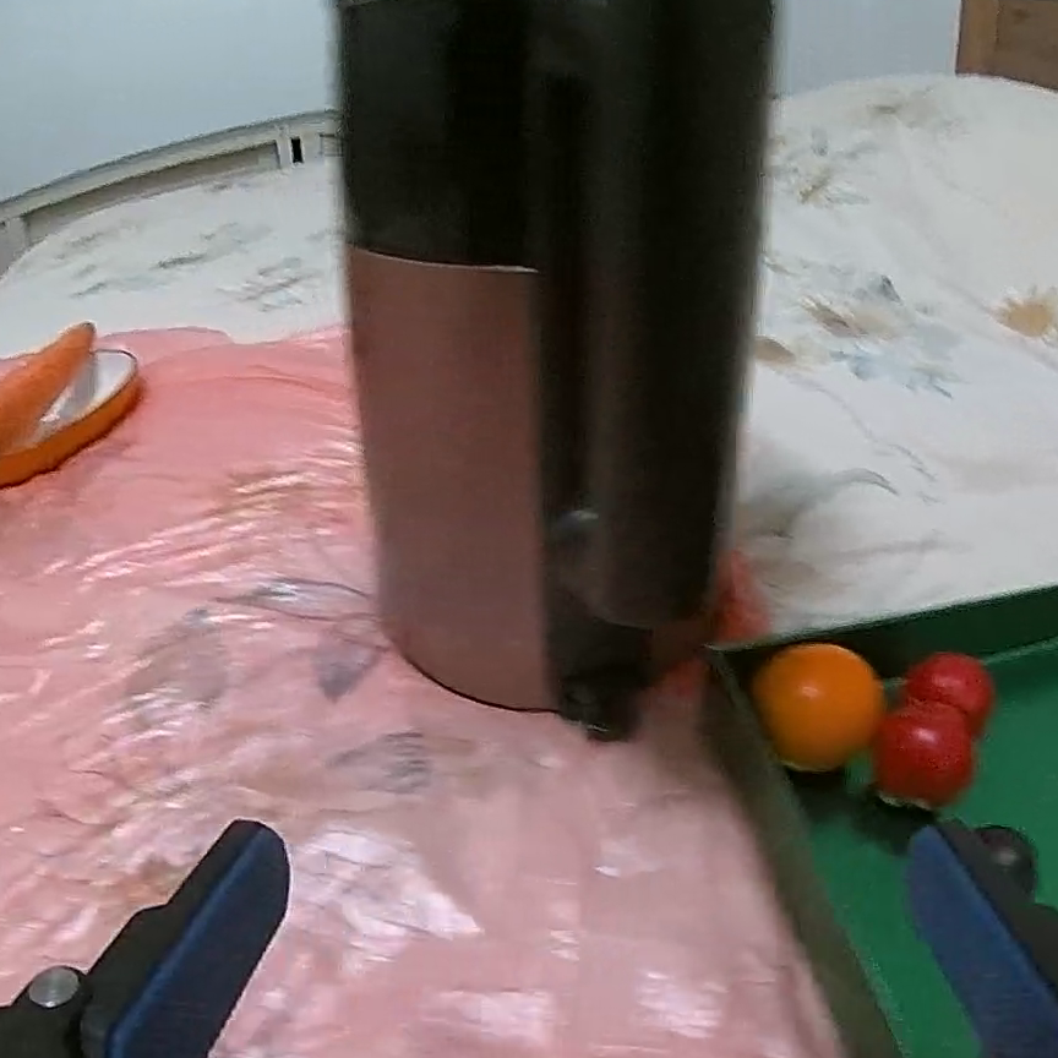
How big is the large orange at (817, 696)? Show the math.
Physical size ≈ 3.8 cm
Endpoints: (792, 646), (849, 759)
Size in pixels = √((849 − 792)² + (759 − 646)²) = 127 px
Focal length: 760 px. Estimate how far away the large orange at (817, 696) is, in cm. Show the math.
Distance from the camera = focal length × physical size ÷ size in pixels = 760 × 3.8 ÷ 127 = 22.7 cm
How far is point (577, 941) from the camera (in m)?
0.180
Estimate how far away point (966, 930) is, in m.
0.085
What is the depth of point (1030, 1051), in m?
0.065
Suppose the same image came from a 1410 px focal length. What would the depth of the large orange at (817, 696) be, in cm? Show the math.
Distance from the camera = focal length × physical size ÷ size in pixels = 1410 × 3.8 ÷ 127 = 42.2 cm
